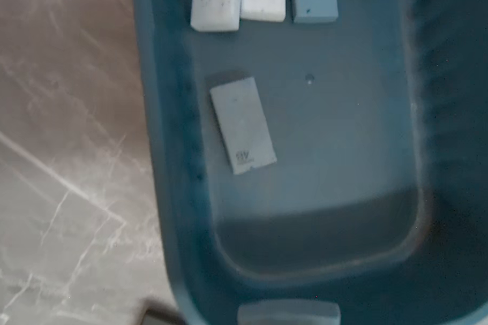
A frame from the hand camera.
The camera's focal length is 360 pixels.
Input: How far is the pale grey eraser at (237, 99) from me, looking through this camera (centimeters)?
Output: 19 centimeters
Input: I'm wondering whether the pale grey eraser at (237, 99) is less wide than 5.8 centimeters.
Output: yes
